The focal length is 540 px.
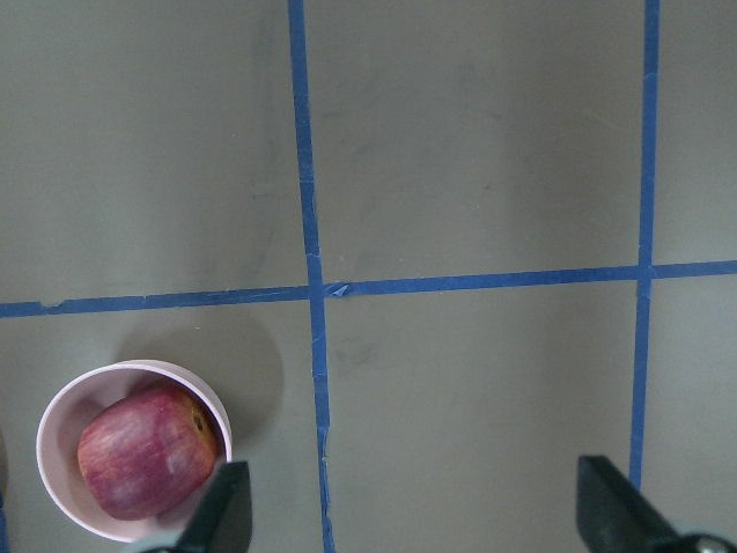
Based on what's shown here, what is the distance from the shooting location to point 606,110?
359mm

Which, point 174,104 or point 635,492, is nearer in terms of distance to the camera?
point 635,492

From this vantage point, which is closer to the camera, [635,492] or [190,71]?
[635,492]

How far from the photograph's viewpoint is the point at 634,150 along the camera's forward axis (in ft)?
1.195

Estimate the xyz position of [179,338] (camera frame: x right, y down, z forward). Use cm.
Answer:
(-13.1, 4.3, 37.4)

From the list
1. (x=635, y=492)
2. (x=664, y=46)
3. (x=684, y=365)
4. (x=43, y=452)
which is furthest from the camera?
(x=684, y=365)

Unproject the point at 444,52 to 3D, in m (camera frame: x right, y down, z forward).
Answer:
(0.050, -0.145, 0.349)

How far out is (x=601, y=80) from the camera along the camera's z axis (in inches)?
14.00

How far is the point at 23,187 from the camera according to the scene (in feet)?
1.155

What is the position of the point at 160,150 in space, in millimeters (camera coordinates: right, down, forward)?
(-136, -82, 352)

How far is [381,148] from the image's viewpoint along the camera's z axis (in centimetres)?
35.7

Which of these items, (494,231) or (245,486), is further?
(494,231)

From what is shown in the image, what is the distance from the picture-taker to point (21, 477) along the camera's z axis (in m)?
0.389

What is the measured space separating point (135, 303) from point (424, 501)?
25.3cm

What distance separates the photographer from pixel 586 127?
14.19 inches

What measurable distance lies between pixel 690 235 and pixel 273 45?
312mm

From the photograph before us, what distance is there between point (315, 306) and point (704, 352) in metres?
0.285

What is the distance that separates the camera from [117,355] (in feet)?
1.230

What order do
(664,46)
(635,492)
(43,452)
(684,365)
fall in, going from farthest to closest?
(684,365)
(664,46)
(43,452)
(635,492)

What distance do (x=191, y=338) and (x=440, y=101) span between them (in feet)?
0.766

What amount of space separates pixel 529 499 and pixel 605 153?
258mm

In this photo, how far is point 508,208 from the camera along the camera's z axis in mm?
367

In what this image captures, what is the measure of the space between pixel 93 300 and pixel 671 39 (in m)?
0.425
